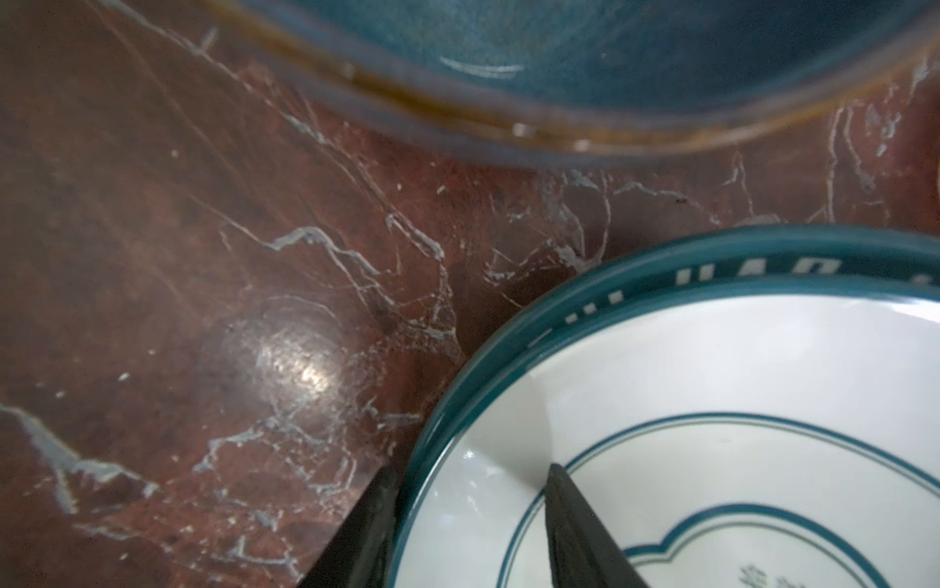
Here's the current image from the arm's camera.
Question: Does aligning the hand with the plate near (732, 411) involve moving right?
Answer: Yes

